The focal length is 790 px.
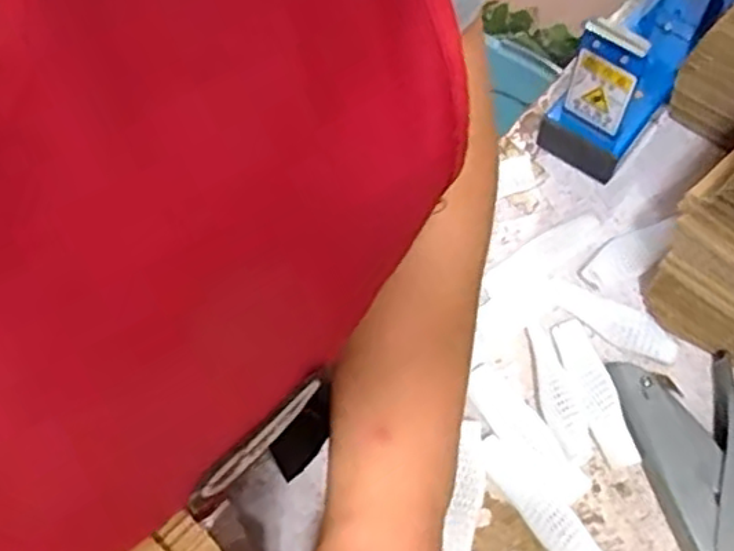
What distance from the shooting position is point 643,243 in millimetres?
490

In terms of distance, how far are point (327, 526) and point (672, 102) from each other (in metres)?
0.414

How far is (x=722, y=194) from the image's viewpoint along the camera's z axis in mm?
374

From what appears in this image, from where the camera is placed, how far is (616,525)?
1.417ft

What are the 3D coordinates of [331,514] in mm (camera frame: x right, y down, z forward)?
(-12, 88, 300)

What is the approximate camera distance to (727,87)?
0.504 meters

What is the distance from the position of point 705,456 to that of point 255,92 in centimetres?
36.5

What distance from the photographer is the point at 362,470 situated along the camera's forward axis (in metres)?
0.298

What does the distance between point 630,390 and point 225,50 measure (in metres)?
0.368

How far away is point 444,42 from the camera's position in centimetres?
19.8

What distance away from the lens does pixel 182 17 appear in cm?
14.1

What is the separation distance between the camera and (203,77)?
0.144 m

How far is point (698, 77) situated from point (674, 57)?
2.60 inches

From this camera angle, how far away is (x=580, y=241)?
0.506 meters

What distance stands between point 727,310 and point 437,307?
0.213 meters

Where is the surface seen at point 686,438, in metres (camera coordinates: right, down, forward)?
(0.179, 0.090, 0.430)

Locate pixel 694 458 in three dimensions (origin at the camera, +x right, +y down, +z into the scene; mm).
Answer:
(181, 99, 424)
